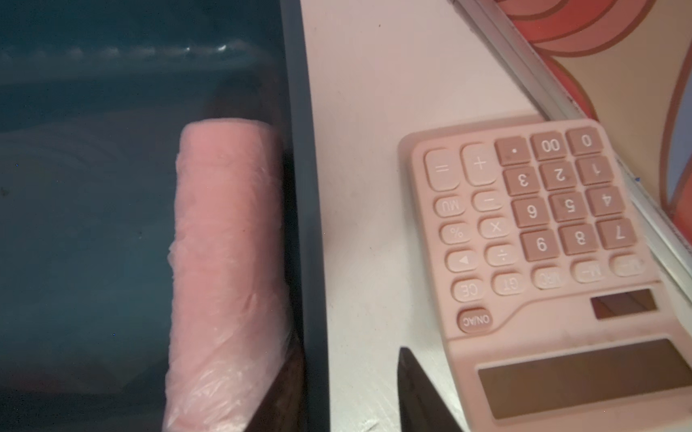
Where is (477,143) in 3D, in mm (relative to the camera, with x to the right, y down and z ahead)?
(77, -40, 157)

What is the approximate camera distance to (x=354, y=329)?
16.3 cm

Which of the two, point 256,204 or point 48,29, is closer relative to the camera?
point 256,204

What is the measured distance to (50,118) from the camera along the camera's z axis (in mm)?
162

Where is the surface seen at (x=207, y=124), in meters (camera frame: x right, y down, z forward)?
(-0.059, -0.036, 0.115)

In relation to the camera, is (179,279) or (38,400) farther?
(38,400)

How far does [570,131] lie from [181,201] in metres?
0.210

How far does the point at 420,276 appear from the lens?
0.538ft

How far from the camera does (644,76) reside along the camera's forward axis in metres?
0.162

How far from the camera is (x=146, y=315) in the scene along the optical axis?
154 mm

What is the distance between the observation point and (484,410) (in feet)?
0.411

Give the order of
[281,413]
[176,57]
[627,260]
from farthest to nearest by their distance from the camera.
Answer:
[176,57]
[627,260]
[281,413]

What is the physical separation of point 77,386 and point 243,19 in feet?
0.691

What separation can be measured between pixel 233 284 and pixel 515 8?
10.47 inches

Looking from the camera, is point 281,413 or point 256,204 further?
point 256,204

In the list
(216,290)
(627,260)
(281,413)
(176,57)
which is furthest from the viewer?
(176,57)

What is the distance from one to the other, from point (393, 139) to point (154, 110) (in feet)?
0.478

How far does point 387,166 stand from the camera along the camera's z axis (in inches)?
6.68

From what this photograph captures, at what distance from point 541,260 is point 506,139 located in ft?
0.215

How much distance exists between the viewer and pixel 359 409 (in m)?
0.160

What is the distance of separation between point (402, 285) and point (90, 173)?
19.4cm

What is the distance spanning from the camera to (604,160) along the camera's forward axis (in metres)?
0.155

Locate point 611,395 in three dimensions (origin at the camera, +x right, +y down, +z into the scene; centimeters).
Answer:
(12.1, 7.6, 12.4)
